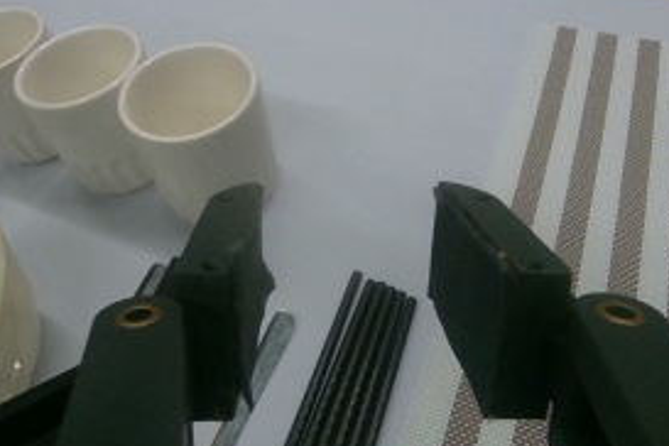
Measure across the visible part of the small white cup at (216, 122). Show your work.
Real size ~ 5.5 cm
Endpoints: (141, 151), (262, 106)
Apparent size = sqrt((262 - 141)**2 + (151 - 106)**2) = 129 px
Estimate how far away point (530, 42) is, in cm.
32.4
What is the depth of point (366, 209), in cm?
26.3
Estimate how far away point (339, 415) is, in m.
0.202
